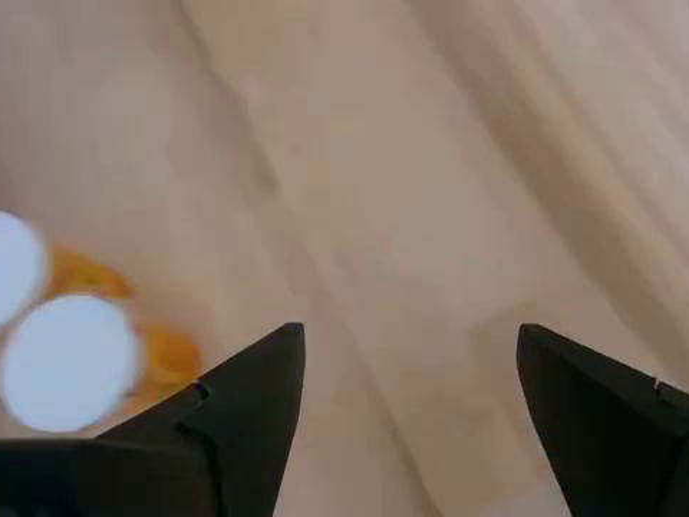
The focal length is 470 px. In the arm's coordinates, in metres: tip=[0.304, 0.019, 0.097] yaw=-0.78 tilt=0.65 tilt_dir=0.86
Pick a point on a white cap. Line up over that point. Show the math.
White cap: pixel (68, 366)
Spot straight below the gripper: (408, 367)
Offset right in the picture: about -0.113 m
Offset up in the picture: about -0.004 m
Picture right, in the arm's axes = (cos(yaw), sin(yaw)) = (cos(-0.78), sin(-0.78)) = (0.711, -0.703)
Picture up, in the arm's axes = (-sin(yaw), cos(yaw)) = (0.703, 0.711)
Move = offset right * picture right + offset up * picture up = -0.113 * (0.711, -0.703) + (-0.004) * (0.703, 0.711) = (-0.083, 0.077) m
Goal = tip + move = (0.304, 0.019) + (-0.083, 0.077) = (0.221, 0.096) m
Distance to move = sqrt((-0.083)^2 + 0.077^2) = 0.113 m
Lined up before the move (within 0.02 m)? 0.113 >= 0.02, so no
